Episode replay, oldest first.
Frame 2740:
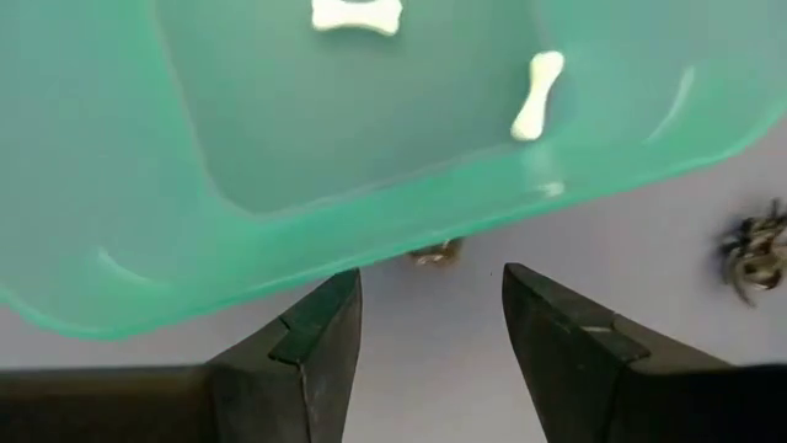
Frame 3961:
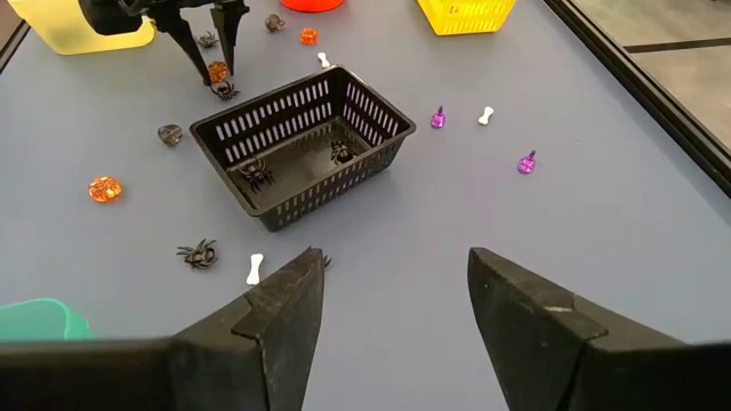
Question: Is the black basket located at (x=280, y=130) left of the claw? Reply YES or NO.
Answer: YES

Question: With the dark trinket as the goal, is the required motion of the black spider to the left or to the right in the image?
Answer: right

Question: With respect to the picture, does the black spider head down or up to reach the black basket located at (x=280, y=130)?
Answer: up

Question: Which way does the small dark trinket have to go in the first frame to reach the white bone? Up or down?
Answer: up

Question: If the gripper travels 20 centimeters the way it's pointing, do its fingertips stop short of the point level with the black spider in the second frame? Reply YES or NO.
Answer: NO

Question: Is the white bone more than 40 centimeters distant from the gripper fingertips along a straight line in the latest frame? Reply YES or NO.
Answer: NO

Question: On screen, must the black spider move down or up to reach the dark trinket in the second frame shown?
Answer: up

